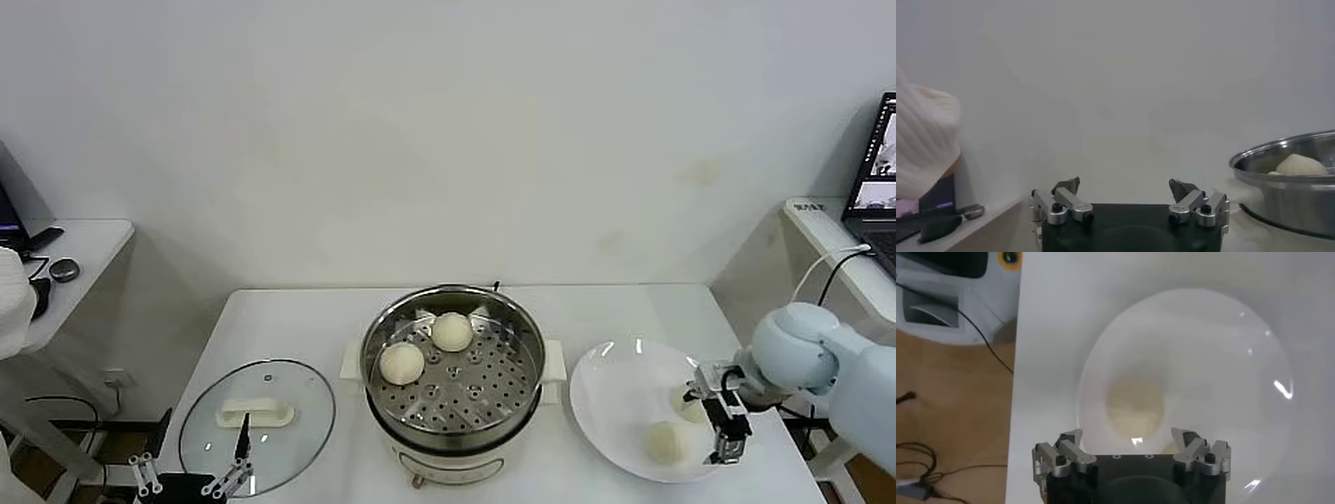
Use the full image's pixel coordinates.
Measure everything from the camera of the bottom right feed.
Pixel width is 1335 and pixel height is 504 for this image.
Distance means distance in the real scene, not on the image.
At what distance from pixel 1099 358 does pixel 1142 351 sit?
0.190 feet

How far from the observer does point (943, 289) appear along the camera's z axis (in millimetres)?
724

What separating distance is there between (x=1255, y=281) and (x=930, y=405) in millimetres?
1220

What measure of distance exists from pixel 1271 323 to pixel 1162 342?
0.173 metres

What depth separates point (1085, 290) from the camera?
300mm

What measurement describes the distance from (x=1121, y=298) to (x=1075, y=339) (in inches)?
3.31

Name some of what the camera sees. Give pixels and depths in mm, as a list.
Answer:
- white plate (1218, 355): 320 mm
- table (1054, 307): 297 mm

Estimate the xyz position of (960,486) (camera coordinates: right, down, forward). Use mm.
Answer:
(-705, 468, 1003)

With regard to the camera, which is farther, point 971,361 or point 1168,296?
point 971,361

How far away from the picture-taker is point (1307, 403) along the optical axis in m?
0.346

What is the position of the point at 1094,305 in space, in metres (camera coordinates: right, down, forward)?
(-0.030, -0.102, 0.302)

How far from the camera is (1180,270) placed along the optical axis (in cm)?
31.2

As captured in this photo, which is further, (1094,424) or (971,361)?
(971,361)

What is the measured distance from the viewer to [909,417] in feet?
3.151

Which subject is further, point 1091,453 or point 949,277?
point 949,277

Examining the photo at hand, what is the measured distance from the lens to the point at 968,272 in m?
0.719

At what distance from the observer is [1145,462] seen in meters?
0.156

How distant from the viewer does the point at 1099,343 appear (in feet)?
0.957
